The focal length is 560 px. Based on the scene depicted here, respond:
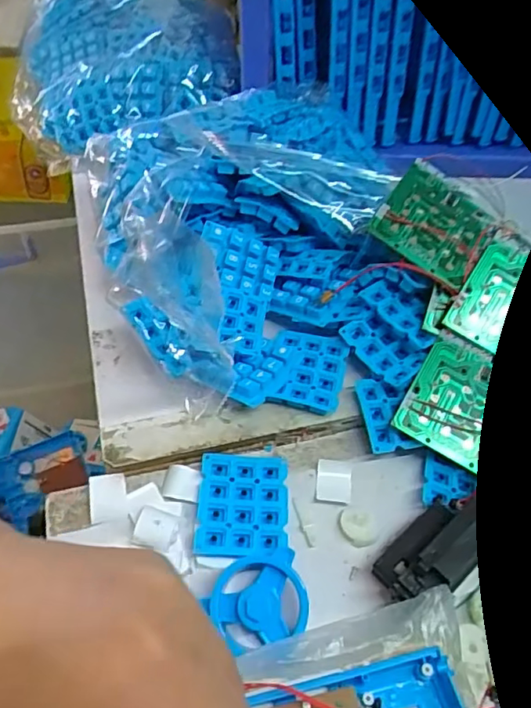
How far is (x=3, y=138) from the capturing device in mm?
1403

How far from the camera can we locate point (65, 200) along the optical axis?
5.036ft

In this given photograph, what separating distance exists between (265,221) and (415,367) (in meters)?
0.154

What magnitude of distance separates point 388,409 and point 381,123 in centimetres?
32.3

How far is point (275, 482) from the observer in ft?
1.081

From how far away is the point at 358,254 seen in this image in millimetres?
399

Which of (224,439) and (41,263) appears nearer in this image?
(224,439)

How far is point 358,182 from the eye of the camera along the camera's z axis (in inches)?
15.74

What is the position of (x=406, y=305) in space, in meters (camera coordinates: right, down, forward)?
(0.096, -0.033, 0.380)

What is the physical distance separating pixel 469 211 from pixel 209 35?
33.6cm

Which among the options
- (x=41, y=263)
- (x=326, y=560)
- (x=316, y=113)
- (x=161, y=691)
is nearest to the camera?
(x=161, y=691)

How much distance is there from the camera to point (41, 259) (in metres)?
1.410

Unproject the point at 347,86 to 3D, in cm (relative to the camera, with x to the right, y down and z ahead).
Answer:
(7.3, -23.8, 49.9)

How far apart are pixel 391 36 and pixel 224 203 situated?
21.7cm

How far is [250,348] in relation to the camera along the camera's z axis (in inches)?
14.18

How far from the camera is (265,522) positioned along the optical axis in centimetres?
31.3

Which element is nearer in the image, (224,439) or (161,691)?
(161,691)

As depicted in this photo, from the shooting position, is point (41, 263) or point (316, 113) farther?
point (41, 263)

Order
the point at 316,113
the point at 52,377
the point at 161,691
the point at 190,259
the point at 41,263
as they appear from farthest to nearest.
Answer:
the point at 41,263, the point at 52,377, the point at 316,113, the point at 190,259, the point at 161,691

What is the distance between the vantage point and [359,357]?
0.371 metres

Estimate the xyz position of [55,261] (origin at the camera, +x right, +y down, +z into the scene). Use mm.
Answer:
(-525, -230, 1403)

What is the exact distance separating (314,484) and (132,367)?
14.1 centimetres

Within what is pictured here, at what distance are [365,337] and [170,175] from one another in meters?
0.171
